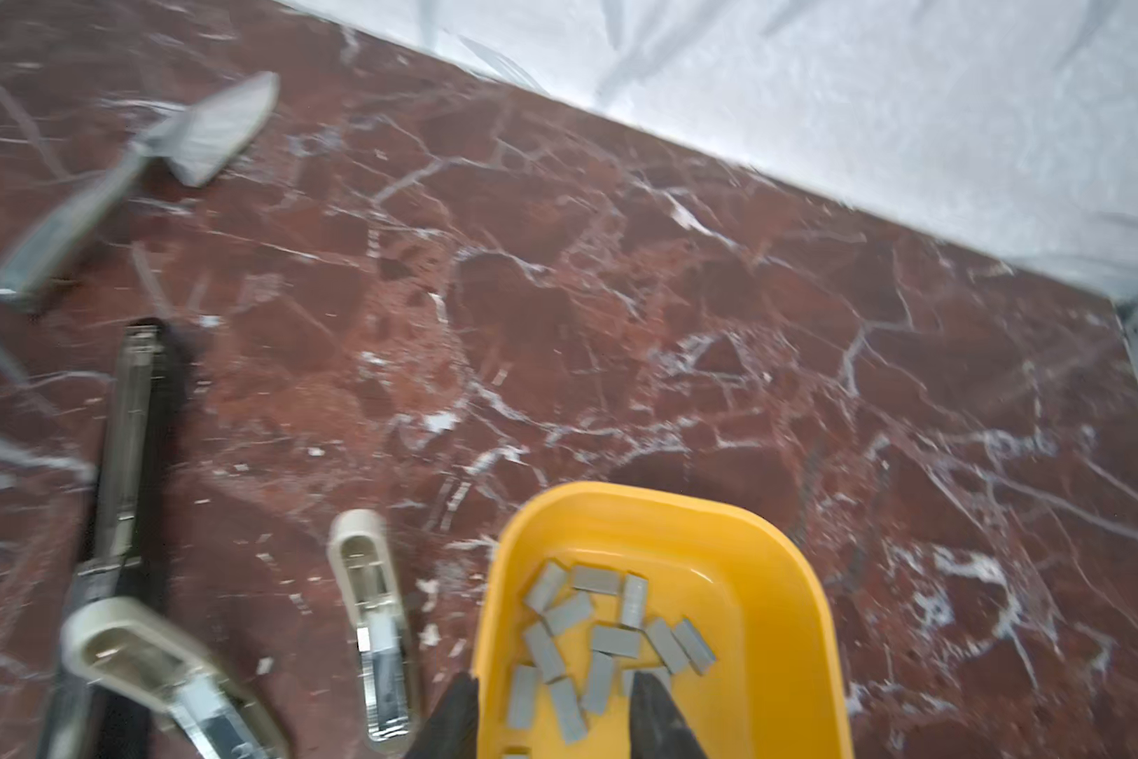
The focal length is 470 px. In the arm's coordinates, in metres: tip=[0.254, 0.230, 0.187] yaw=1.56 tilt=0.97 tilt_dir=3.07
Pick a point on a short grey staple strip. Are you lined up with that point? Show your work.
Short grey staple strip: pixel (660, 635)
Going straight down, the gripper lands at: (514, 700)
Gap right in the image ≈ 0.083 m
Gap up in the image ≈ 0.031 m
Image right, in the arm's axes = (cos(yaw), sin(yaw)) = (cos(1.56), sin(1.56)) = (0.011, 1.000)
Image up, in the arm's axes = (-sin(yaw), cos(yaw)) = (-1.000, 0.011)
Move = gap right × image right + gap up × image up = 0.083 × (0.011, 1.000) + 0.031 × (-1.000, 0.011) = (-0.030, 0.083) m
Goal = tip + move = (0.254, 0.230) + (-0.030, 0.083) = (0.224, 0.313) m
Distance to move = √((-0.030)² + 0.083²) = 0.088 m
Lined up (within 0.02 m)? 0.088 ≥ 0.02, so no
